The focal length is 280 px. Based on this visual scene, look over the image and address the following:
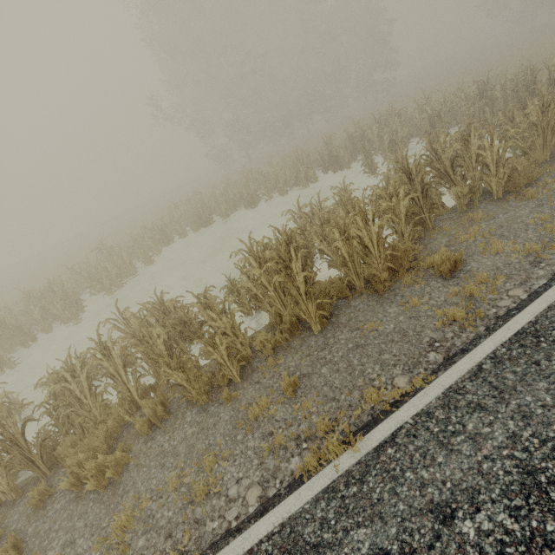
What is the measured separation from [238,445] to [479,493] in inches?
111

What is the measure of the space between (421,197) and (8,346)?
51.7 feet

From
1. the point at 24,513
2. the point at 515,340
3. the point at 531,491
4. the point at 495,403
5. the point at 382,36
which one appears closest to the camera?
the point at 531,491

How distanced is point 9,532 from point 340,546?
521 cm

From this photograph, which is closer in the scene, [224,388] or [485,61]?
[224,388]

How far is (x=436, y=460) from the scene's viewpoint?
9.07ft

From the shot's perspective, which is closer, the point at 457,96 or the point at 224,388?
the point at 224,388

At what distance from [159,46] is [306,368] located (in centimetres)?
3144

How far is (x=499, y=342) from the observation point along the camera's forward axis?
3551 millimetres

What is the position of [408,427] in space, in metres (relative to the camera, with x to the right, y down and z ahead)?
(1.48, 1.70, 3.13)

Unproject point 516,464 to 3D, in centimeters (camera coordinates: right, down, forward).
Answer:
(215, 168, 250)

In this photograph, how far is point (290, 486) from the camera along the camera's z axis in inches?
126

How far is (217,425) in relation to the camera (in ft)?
14.4

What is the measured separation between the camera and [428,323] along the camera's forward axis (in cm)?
443

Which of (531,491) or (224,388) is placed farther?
(224,388)

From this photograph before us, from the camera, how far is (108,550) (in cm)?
335

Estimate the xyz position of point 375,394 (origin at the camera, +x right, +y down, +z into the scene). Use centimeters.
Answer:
(124, 149, 354)

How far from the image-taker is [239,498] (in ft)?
11.1

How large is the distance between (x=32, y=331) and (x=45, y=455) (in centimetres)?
923

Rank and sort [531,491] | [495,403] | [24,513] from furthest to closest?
[24,513]
[495,403]
[531,491]

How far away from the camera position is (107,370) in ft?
18.9
